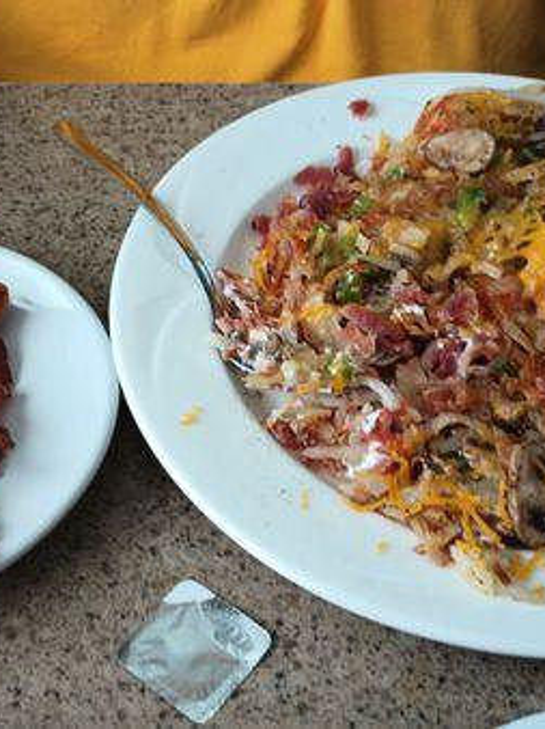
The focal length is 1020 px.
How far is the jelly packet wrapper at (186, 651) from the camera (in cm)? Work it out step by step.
Edge pixels: (232, 604), (156, 695)
Actual span ≈ 3.5 cm
Apparent span = √((232 − 156)² + (695 − 604)²) = 119 px
Depth = focal length × actual span ÷ apparent span = 1020 × 3.5 ÷ 119 = 30.0 cm
